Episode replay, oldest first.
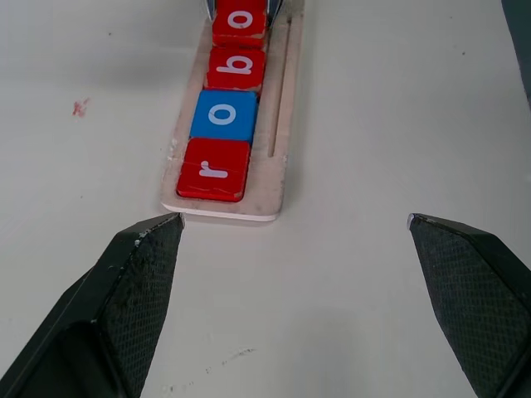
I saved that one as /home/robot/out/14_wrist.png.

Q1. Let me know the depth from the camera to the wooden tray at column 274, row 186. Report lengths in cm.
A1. 16.0 centimetres

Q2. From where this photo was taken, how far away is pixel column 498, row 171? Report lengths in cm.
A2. 16.6 centimetres

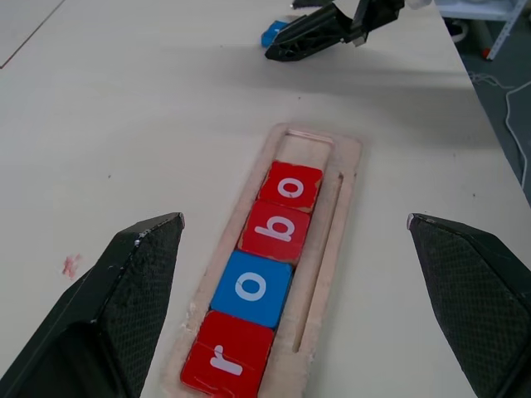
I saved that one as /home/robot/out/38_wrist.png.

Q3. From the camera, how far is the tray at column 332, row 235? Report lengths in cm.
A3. 18.0 centimetres

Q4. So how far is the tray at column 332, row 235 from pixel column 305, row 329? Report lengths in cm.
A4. 5.3 centimetres

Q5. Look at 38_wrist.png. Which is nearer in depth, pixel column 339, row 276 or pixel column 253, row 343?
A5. pixel column 253, row 343

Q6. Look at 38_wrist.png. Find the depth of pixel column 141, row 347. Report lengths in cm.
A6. 7.2 centimetres

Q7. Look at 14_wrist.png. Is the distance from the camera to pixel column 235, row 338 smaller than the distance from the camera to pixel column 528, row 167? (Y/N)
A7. Y

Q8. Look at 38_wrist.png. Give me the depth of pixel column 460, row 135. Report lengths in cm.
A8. 23.0 centimetres

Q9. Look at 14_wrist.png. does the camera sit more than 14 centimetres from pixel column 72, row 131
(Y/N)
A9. Y

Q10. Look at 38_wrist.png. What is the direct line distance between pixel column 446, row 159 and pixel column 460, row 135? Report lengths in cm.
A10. 2.9 centimetres

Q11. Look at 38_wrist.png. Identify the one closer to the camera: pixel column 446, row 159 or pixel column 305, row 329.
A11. pixel column 305, row 329

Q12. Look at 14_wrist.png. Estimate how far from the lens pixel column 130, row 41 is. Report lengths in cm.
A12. 20.7 centimetres

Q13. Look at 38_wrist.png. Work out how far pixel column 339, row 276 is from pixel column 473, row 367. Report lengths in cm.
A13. 9.8 centimetres

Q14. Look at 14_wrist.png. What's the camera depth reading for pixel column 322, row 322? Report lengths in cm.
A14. 14.0 centimetres

